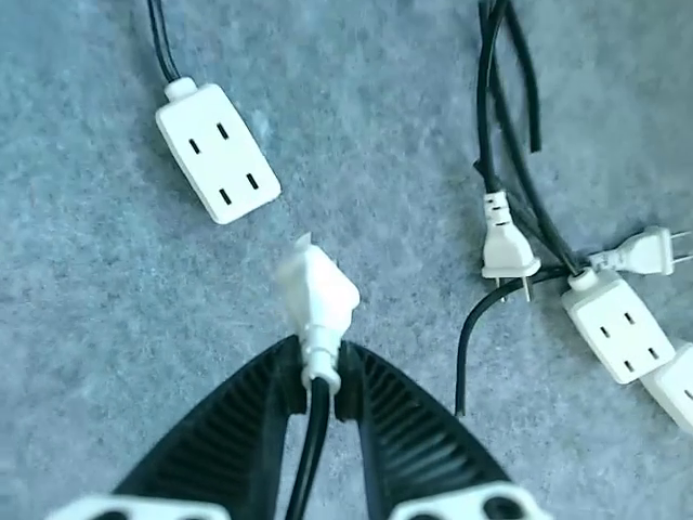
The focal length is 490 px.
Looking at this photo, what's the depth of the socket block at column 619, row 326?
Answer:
Depth: 22.3 cm.
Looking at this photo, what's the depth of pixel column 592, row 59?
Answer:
Depth: 23.2 cm.
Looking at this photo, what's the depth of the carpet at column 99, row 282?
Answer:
Depth: 19.9 cm.
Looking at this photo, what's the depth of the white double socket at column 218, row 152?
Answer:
Depth: 18.5 cm.
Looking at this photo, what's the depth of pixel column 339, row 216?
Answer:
Depth: 21.5 cm.
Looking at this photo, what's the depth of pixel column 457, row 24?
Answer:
Depth: 21.7 cm.
